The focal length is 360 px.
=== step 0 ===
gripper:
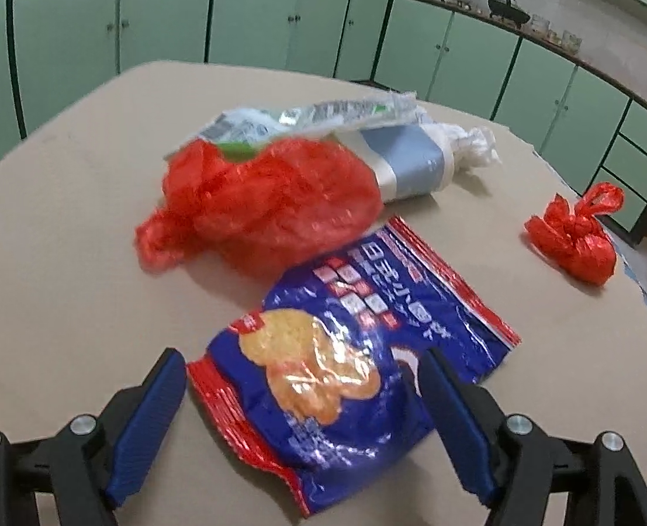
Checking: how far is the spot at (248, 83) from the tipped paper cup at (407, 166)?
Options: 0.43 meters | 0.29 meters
0.29 meters
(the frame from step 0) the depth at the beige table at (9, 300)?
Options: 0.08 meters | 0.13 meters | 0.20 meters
0.13 meters
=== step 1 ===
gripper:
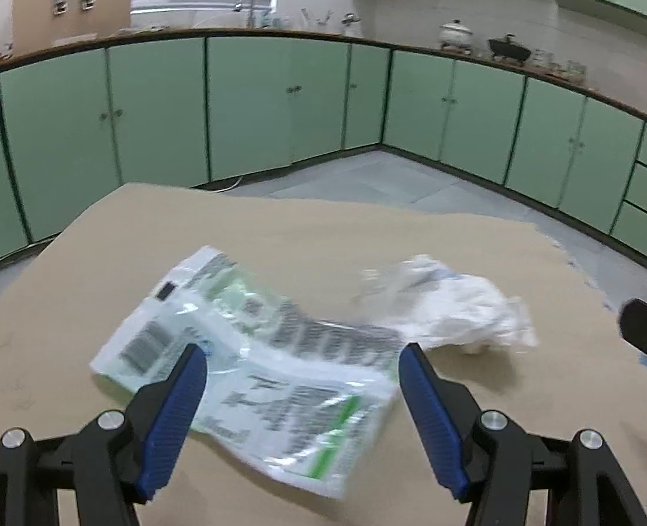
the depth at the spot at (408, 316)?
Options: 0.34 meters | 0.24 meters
0.24 meters
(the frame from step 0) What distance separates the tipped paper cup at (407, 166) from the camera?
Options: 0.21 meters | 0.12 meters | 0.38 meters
0.21 meters
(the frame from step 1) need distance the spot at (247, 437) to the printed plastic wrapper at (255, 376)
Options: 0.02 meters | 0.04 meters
0.04 meters
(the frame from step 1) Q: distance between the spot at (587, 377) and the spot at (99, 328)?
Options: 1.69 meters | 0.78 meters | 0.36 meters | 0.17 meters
0.36 meters
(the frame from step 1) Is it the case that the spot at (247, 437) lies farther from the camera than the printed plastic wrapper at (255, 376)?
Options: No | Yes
No
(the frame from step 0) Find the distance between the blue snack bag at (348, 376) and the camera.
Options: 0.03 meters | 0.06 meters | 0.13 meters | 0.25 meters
0.13 meters
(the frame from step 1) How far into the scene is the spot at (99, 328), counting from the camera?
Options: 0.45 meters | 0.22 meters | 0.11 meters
0.22 meters
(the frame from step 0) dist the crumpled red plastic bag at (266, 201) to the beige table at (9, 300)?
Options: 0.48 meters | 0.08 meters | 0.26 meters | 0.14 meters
0.14 meters
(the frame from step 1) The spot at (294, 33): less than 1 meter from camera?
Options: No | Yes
No
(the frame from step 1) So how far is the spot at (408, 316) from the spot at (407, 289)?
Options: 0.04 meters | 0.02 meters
0.02 meters
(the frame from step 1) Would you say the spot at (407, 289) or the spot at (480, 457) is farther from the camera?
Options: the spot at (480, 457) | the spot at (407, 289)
the spot at (407, 289)
